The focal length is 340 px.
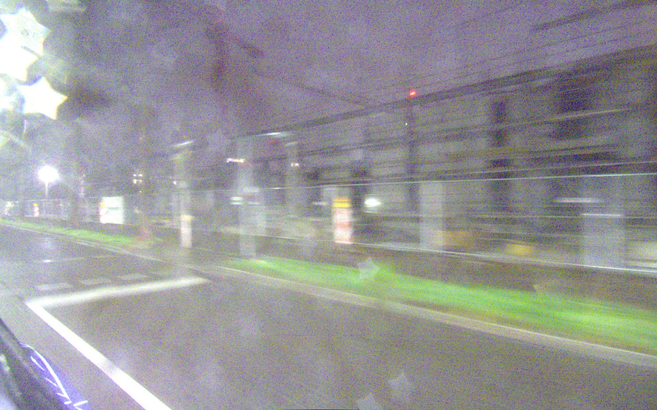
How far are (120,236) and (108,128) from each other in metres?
8.35

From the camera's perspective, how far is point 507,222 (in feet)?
53.4

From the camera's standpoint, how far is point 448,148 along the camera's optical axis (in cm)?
1814

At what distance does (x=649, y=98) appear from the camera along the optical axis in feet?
40.5

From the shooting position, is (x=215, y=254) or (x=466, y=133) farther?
(x=466, y=133)

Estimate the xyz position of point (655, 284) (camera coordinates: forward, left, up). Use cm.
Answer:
(607, -590, -139)

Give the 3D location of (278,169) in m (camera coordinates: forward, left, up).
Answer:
(26.68, 3.48, 2.57)

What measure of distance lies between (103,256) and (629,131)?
64.7 feet

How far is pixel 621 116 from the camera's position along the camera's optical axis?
13.7m

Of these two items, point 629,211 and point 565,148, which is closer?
point 629,211

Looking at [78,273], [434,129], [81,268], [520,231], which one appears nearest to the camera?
[78,273]

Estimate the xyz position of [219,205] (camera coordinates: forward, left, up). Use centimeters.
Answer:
(3271, 992, -13)

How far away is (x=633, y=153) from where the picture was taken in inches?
530

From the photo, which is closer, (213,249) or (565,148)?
(213,249)

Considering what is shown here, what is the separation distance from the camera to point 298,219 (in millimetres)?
14874

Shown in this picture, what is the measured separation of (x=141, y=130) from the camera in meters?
12.8

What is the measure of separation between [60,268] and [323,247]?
6940mm

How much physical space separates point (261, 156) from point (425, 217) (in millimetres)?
13393

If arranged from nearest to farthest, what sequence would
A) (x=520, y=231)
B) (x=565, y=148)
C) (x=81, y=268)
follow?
(x=81, y=268) → (x=565, y=148) → (x=520, y=231)

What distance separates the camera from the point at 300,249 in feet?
34.2

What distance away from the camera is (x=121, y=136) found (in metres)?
20.6

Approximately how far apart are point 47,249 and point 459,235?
49.7 ft

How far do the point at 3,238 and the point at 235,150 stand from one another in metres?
14.7
